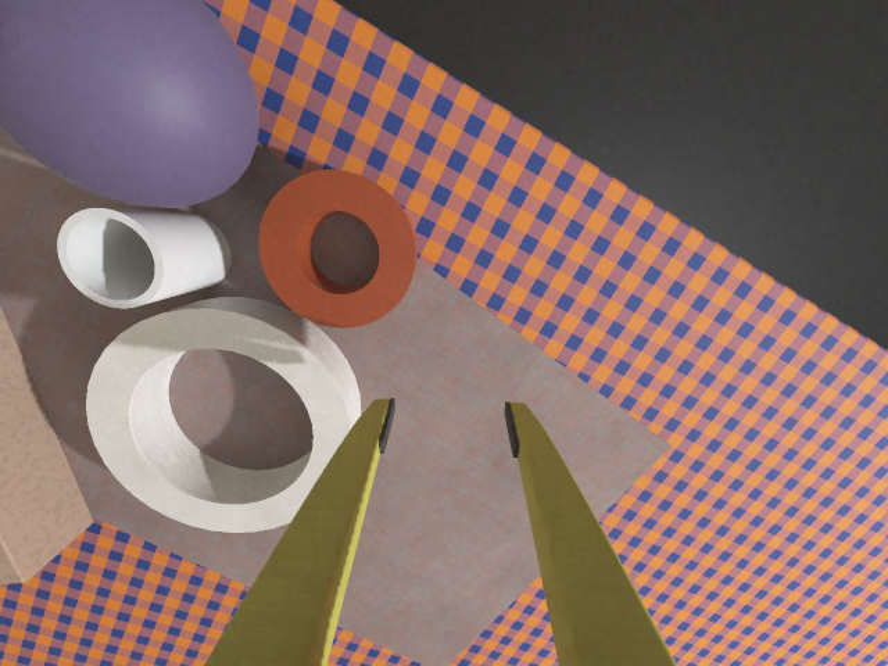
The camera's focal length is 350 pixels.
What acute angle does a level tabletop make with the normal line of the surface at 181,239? 0 degrees
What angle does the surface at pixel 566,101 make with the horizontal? 0 degrees
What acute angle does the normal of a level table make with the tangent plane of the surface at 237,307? 2 degrees
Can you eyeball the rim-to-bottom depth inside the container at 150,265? 38 mm
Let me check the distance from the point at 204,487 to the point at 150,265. 103 mm
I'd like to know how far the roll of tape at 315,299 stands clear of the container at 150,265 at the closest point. 21 mm
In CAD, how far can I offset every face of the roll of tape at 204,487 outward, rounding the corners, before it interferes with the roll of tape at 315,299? 8 mm
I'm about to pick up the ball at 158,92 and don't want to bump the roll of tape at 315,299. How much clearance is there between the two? 12 mm
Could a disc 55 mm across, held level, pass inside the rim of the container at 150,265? no
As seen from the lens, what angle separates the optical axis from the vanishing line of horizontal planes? 73 degrees
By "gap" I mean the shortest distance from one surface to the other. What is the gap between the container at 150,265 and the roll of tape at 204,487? 5 mm
